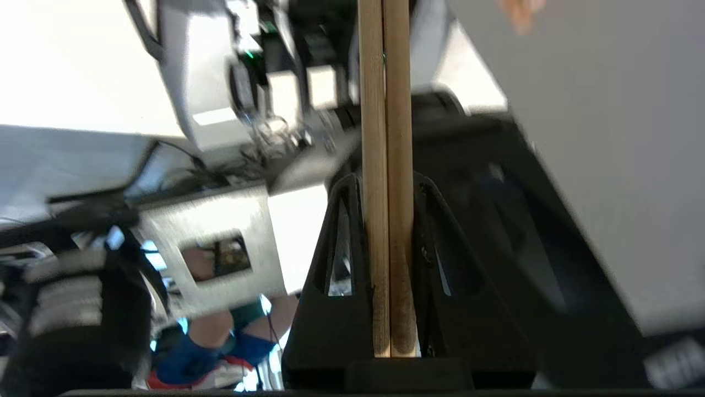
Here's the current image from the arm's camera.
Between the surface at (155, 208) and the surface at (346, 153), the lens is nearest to the surface at (155, 208).
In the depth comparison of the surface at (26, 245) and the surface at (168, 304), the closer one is the surface at (26, 245).
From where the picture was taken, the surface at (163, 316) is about 12.5 inches away.
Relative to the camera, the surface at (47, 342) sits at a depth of 9.0 inches.
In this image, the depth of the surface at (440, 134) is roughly 12.8 inches.
